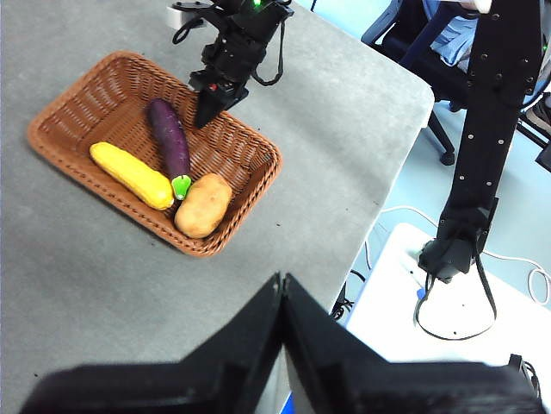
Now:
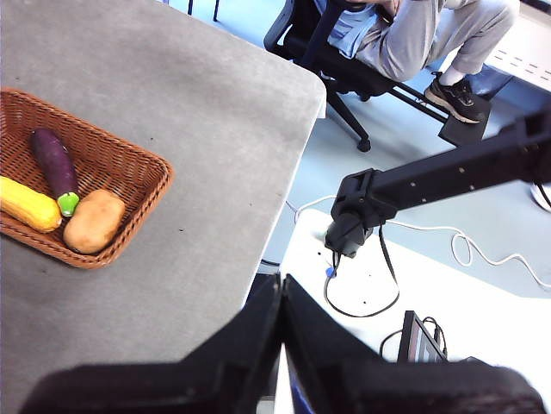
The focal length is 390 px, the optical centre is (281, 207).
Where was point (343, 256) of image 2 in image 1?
[437, 280]
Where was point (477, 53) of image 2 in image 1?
out of view
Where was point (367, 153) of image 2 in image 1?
[449, 167]
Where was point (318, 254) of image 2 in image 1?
[410, 272]
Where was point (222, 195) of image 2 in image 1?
[320, 195]
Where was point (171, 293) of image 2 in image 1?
hidden
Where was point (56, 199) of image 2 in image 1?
[170, 180]
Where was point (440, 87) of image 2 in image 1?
[545, 109]
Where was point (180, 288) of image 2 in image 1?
hidden
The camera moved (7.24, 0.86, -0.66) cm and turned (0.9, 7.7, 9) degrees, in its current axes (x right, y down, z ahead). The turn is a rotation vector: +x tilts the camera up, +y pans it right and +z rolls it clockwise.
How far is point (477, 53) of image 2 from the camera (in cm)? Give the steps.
Same point in image 1: out of view, so can't triangulate
Depth ~ 151.9 cm
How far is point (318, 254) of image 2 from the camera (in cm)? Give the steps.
Same point in image 1: (410, 272)
Lens distortion: small
With the camera's turn undone = (410, 272) rotated by (-0.9, -7.7, -9) degrees = (363, 260)
Parallax in x = 363 - 318 = 45 px
Pixels from centre = 363 - 281 = 82 px
Depth = (focal length * move right - pixels from centre * move ahead) / parallax = (390 * 7.24 - 82 * (-0.66)) / 45 = (2823.6 - (-54.12)) / 45 = 2877.72 / 45 = 63.9 cm
